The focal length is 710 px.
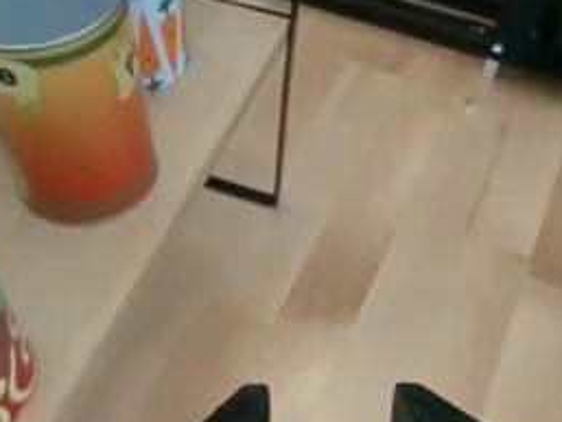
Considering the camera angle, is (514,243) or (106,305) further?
(514,243)

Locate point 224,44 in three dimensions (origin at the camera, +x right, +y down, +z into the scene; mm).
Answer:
(-32, -90, 400)

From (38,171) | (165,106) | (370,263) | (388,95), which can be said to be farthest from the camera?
(388,95)

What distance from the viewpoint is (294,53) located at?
0.625 m

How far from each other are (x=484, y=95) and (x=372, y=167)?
128mm

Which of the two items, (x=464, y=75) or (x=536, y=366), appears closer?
(x=536, y=366)

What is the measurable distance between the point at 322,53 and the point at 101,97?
0.384 metres

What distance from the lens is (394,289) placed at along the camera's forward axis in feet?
1.563

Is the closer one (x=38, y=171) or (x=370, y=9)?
(x=38, y=171)

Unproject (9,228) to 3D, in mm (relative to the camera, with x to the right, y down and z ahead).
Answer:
(-122, 8, 316)

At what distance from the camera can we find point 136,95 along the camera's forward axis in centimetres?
29.1

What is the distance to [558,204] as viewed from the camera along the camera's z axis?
52.8cm

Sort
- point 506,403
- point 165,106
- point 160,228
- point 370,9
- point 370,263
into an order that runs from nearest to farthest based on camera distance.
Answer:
point 160,228 < point 165,106 < point 506,403 < point 370,263 < point 370,9

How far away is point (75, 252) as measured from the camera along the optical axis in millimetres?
308

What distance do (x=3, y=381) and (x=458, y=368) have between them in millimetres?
292

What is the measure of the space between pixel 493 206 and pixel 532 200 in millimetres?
32

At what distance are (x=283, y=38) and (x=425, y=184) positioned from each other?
7.19 inches

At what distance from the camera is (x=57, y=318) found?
0.942 ft

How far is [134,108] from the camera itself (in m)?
0.291

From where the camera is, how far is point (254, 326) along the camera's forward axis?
1.488 feet

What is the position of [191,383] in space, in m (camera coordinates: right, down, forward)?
(-0.055, 0.106, 0.427)

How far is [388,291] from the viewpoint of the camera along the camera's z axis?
47.5cm

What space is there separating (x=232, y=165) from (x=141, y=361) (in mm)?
175
